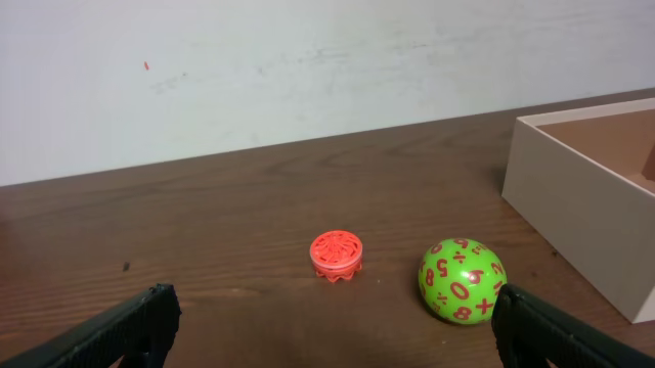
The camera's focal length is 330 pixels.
Determine the physical width of the orange disc.
A. 0.049 m
B. 0.024 m
Answer: A. 0.049 m
Depth check: which is nearer the camera, the orange disc or the ball?
A. the orange disc
B. the ball
Answer: B. the ball
